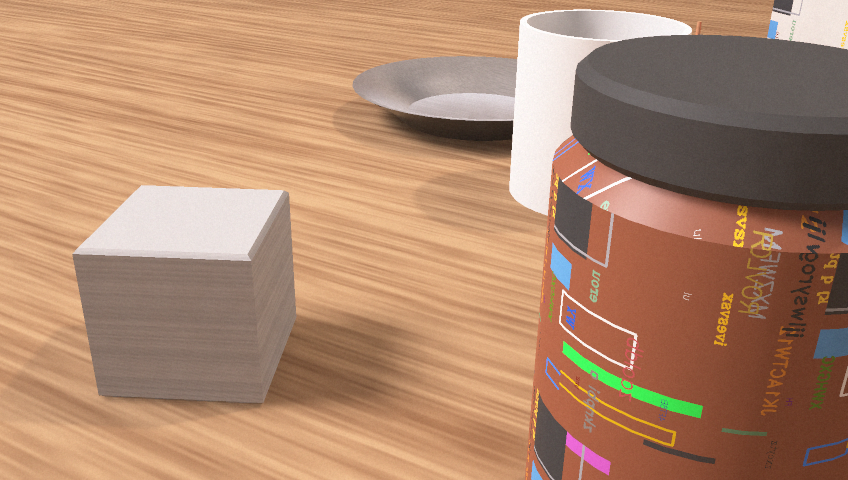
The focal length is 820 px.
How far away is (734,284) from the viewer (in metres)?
0.13

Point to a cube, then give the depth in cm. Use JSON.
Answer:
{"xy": [189, 293], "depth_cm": 23.1}

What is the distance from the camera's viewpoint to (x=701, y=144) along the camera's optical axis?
126 millimetres

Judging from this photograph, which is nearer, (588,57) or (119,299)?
(588,57)

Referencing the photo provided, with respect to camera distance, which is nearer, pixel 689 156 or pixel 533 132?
pixel 689 156

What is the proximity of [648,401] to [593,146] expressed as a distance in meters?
0.05

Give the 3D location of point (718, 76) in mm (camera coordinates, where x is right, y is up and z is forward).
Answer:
(51, 28, 142)

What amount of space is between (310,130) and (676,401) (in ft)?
1.25

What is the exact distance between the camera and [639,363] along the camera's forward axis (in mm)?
142

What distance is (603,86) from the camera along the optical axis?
139 millimetres

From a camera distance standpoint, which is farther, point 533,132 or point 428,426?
point 533,132

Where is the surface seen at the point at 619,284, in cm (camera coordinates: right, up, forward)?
(3.4, -0.8, 14.0)

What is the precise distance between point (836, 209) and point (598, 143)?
3.9cm

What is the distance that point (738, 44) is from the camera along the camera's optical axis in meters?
0.17

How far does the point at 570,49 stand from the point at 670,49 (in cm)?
19.0

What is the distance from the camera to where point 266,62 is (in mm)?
649

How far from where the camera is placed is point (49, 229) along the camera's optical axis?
1.178 ft

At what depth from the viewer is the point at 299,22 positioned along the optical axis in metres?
0.80
